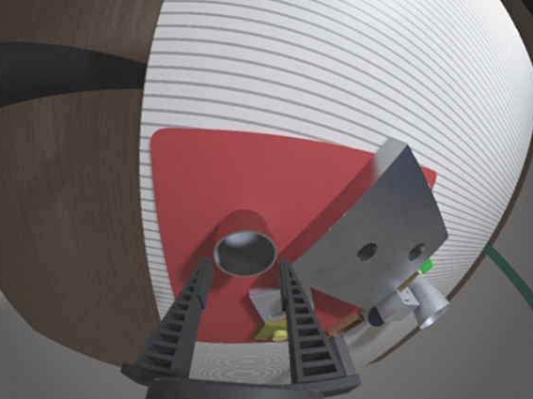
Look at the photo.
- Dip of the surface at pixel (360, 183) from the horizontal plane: 90 degrees
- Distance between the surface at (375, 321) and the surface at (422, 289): 10.7 cm
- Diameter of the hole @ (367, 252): 2.7 cm
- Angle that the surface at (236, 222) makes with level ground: 87 degrees
